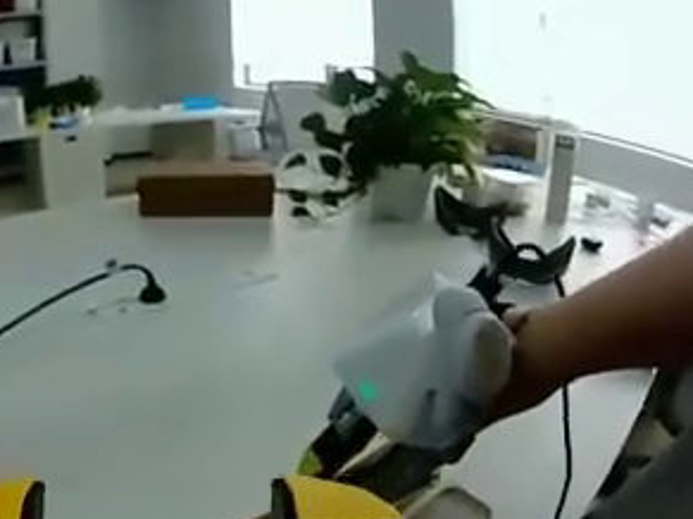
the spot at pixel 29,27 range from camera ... 4.782 m.
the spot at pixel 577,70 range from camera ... 2.321 m.
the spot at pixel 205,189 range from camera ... 1.062 m.
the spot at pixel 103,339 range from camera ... 0.567 m.
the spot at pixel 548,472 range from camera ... 0.429 m.
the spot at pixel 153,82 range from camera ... 6.133 m.
